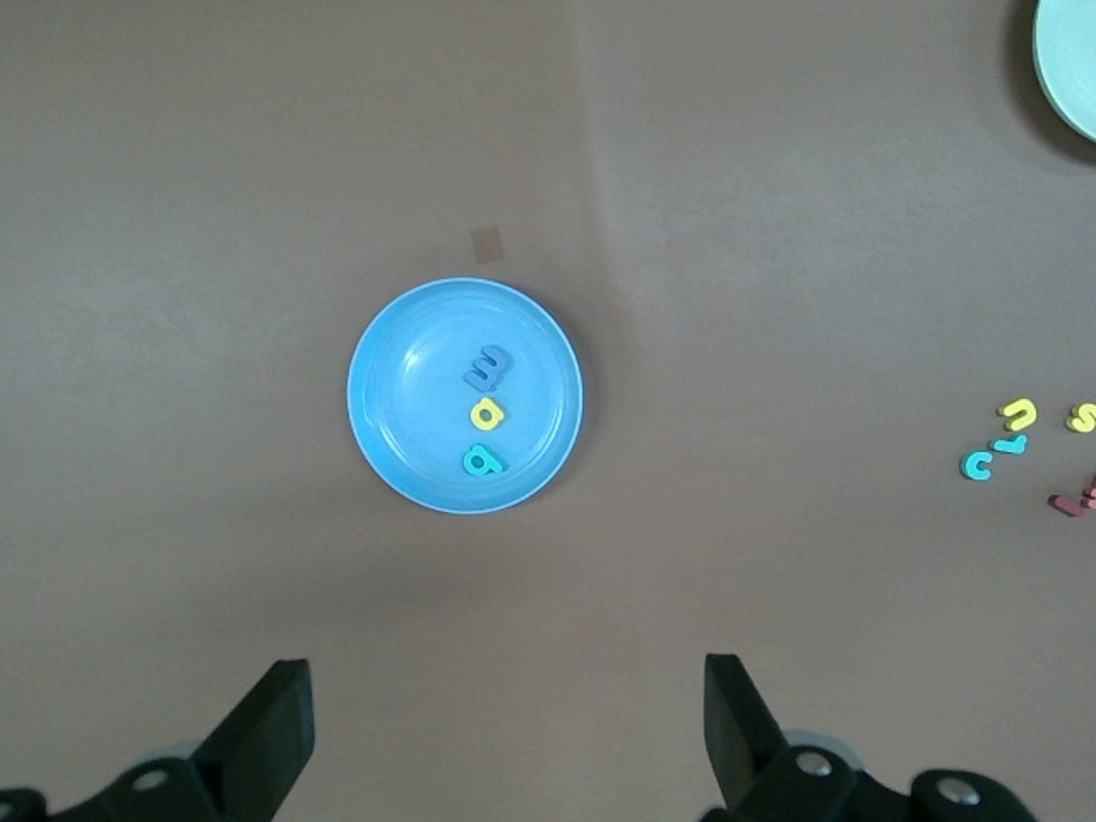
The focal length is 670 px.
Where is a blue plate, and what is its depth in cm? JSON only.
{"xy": [458, 343], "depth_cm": 57.1}
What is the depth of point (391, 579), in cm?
60.3
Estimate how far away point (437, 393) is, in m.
0.58
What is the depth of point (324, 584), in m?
0.61
